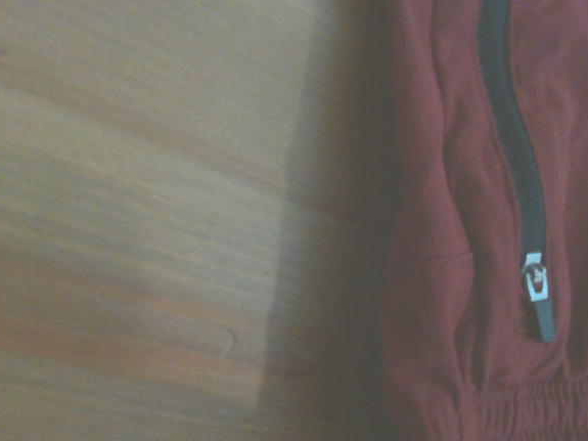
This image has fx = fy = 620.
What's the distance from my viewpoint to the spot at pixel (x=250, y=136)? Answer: The spot at pixel (x=250, y=136) has a depth from the camera of 14.9 cm.
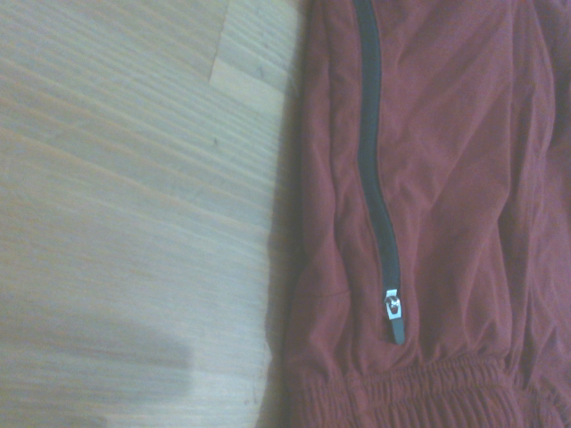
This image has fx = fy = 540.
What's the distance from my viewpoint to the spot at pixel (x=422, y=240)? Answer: The spot at pixel (x=422, y=240) has a depth from the camera of 23.8 cm.
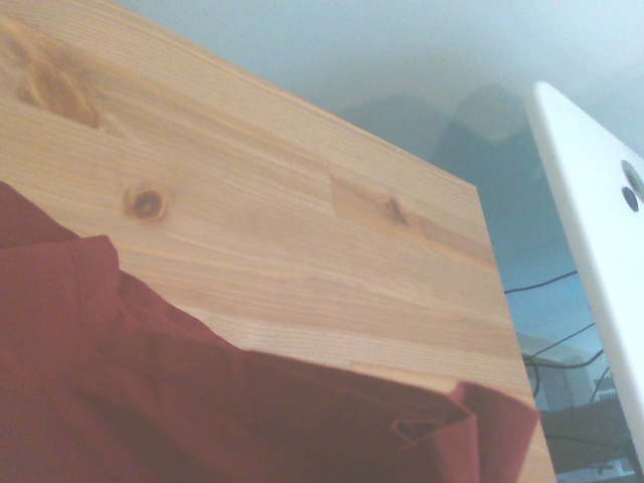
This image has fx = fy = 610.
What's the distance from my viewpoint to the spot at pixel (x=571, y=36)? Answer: The spot at pixel (x=571, y=36) has a depth from the camera of 84.3 cm.
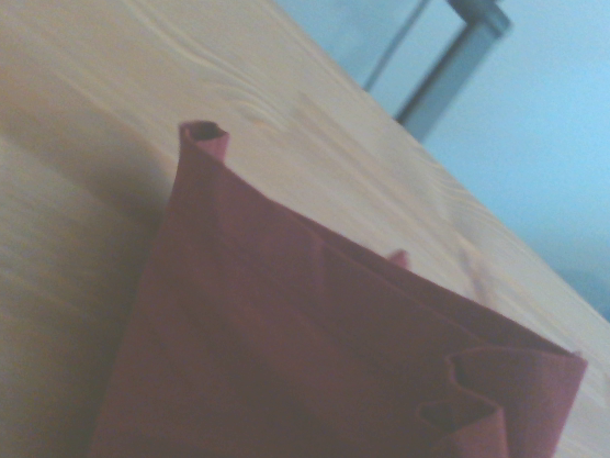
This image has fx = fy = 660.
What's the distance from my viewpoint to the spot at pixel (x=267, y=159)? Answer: The spot at pixel (x=267, y=159) has a depth from the camera of 30.6 cm.
